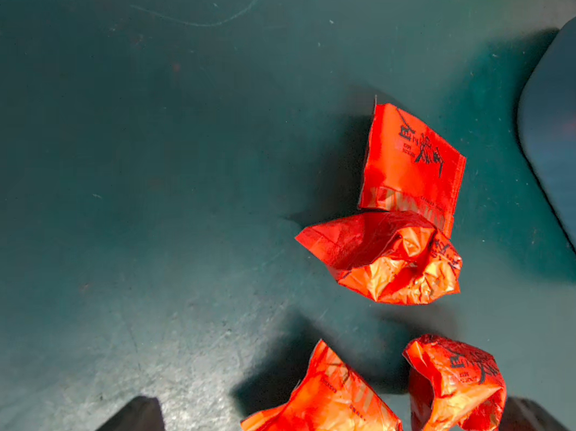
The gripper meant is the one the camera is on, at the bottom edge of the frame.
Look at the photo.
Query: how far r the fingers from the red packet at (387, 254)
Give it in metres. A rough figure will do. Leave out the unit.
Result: 0.08
